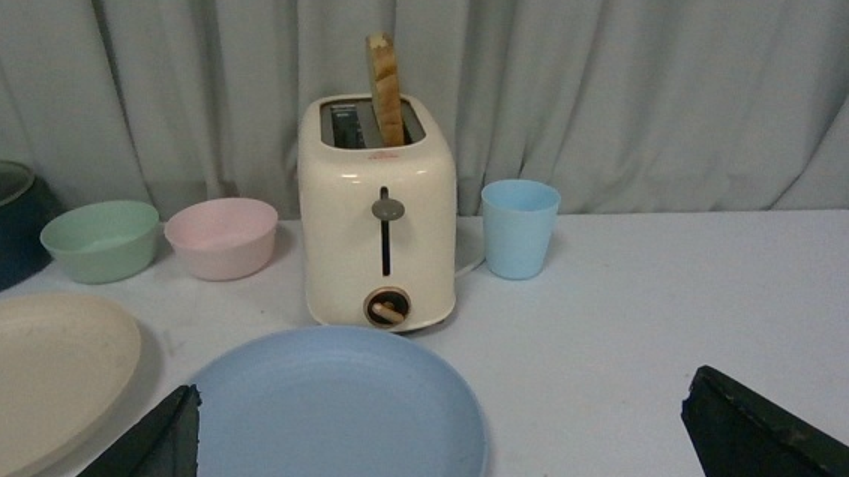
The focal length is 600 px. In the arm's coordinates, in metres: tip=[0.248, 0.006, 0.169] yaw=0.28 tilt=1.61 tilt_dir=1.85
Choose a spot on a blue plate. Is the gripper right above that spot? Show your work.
Blue plate: at (326, 465)
Spot straight below the gripper: below the image
Offset right in the image: about -0.045 m
Offset up in the image: about 0.212 m
Image right, in the arm's axes = (cos(yaw), sin(yaw)) = (cos(0.28), sin(0.28)) = (0.961, 0.276)
Image up, in the arm's axes = (-sin(yaw), cos(yaw)) = (-0.276, 0.961)
Move = offset right * image right + offset up * image up = -0.045 * (0.961, 0.276) + 0.212 * (-0.276, 0.961) = (-0.102, 0.191) m
Target = tip + move = (0.248, 0.006) + (-0.102, 0.191) = (0.146, 0.197) m
Distance to move = sqrt((-0.102)^2 + 0.191^2) = 0.217 m
Lined up (within 0.02 m)? 0.217 >= 0.02, so no
